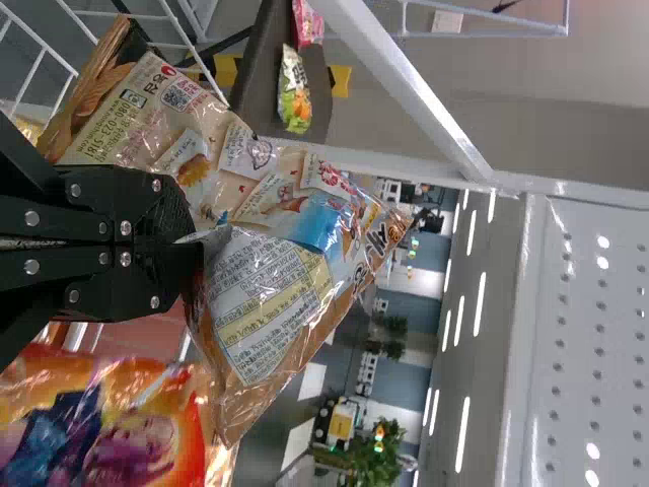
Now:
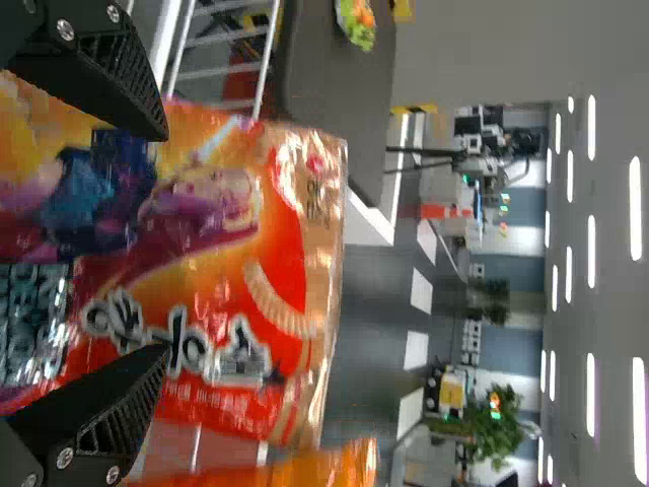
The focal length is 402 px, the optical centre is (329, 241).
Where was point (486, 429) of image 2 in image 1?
[368, 463]
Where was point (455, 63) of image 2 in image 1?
[381, 140]
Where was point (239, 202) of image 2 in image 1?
[162, 447]
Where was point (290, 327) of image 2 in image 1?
out of view
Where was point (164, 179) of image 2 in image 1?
[107, 428]
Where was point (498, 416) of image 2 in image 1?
[380, 450]
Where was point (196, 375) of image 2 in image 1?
out of view
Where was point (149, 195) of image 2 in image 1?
[93, 445]
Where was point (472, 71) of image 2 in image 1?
[394, 149]
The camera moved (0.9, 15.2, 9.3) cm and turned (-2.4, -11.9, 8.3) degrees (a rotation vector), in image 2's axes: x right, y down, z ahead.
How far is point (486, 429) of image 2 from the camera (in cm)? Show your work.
Match in image 1: (368, 463)
Lens distortion: small
With the camera's turn undone = (368, 463) rotated by (2.4, 11.9, -8.3) degrees = (485, 438)
Shift in y = 438 - 429 = 9 px, too small to triangulate
Estimated depth ~ 649.3 cm
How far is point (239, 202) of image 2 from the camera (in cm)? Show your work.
Match in image 1: (162, 447)
Lens distortion: small
With the camera's turn undone = (162, 447) rotated by (2.4, 11.9, -8.3) degrees = (283, 430)
Shift in y = 430 - 202 = 228 px
Pixels from centre = 430 - 241 = 189 px
Depth = (focal length * move down - pixels from centre * move ahead) / shift = (402 * 15.2 - 189 * 9.3) / 228 = (6110.4 - 1757.7) / 228 = 4352.7 / 228 = 19.1 cm
